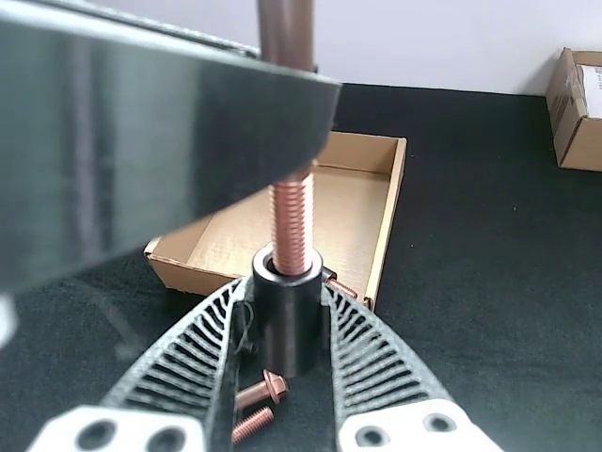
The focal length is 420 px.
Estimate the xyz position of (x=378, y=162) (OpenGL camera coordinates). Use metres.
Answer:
(0.059, 0.056, -0.373)

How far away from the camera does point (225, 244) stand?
34.0 centimetres

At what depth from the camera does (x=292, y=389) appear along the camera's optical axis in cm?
25.9

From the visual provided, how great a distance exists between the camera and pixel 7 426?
260 mm

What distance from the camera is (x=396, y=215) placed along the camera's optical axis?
1.138 ft

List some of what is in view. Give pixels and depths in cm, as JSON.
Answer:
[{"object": "black sleeve", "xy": [286, 330], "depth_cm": 11.8}]

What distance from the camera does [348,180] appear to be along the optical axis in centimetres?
37.7

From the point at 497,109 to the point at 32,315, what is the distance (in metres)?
0.449

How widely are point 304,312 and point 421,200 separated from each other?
0.261 metres

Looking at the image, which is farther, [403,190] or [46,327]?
[403,190]

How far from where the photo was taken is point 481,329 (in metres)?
0.273

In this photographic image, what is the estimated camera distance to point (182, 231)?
327 millimetres

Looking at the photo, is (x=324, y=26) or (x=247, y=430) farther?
(x=324, y=26)

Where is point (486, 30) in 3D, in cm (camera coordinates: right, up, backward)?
(16.9, 18.8, -41.0)

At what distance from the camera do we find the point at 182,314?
0.302m

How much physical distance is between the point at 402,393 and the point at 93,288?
304 mm

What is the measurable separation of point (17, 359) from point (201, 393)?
0.278 m

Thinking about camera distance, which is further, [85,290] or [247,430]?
[85,290]
